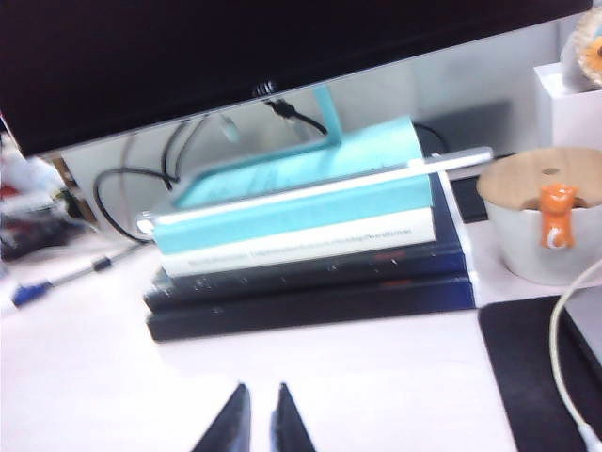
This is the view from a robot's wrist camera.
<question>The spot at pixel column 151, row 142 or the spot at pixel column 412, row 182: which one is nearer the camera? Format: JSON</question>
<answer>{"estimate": "spot at pixel column 412, row 182"}</answer>
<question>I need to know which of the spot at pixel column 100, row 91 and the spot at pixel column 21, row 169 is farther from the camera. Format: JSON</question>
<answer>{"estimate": "spot at pixel column 21, row 169"}</answer>
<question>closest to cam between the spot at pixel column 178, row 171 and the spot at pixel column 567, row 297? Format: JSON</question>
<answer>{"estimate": "spot at pixel column 567, row 297"}</answer>
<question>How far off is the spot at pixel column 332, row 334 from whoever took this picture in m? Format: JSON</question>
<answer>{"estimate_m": 0.354}</answer>
